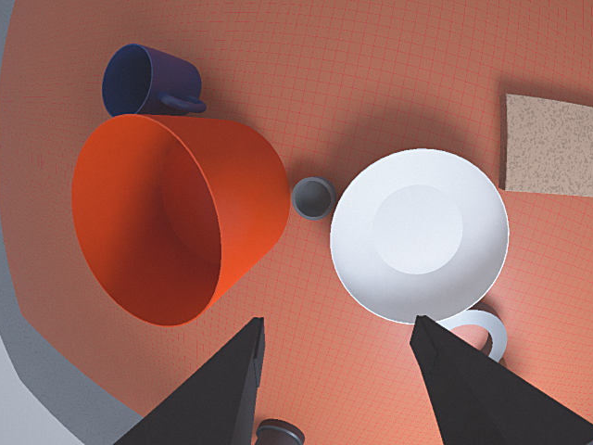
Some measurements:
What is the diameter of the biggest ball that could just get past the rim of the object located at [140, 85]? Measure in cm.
around 8.3 centimeters
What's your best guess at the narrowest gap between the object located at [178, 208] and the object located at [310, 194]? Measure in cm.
around 0.9 centimeters
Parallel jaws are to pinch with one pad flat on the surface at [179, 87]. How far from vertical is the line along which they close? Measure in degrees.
around 87°
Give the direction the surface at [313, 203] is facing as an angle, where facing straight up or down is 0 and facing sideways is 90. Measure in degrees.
around 1°
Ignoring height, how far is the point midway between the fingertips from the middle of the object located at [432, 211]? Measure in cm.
around 5.4 centimeters
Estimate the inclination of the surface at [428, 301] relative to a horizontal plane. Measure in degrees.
around 47°
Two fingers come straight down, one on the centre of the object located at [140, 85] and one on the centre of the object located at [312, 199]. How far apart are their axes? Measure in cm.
around 23.3 centimeters
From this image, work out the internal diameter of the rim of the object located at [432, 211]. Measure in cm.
around 17.5 centimeters
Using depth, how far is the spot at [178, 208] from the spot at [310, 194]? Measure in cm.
around 18.5 centimeters
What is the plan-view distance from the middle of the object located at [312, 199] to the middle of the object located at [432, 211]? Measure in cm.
around 11.8 centimeters
